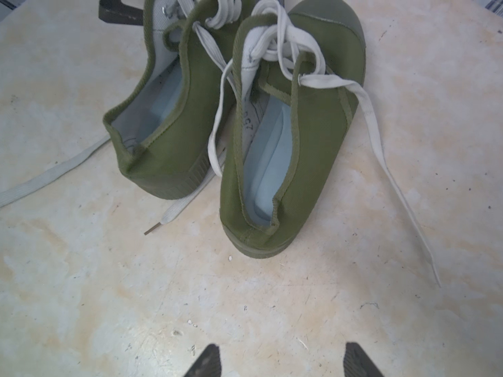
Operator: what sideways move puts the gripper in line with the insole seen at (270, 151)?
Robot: 1.4cm to the left, roughly.
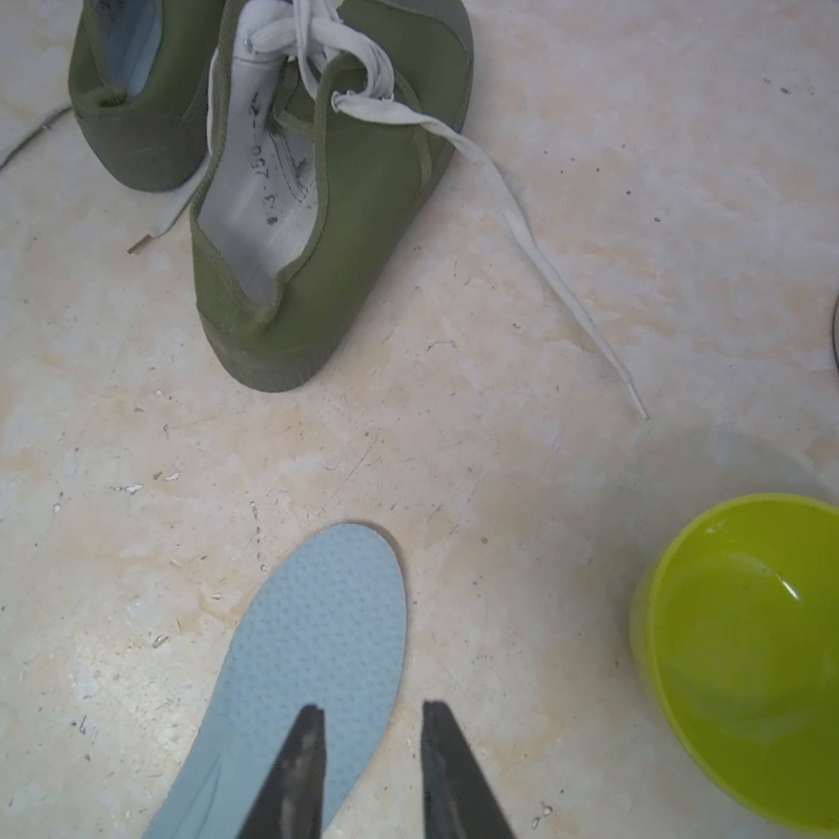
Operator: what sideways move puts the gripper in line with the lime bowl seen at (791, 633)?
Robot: 18.8cm to the right, roughly.
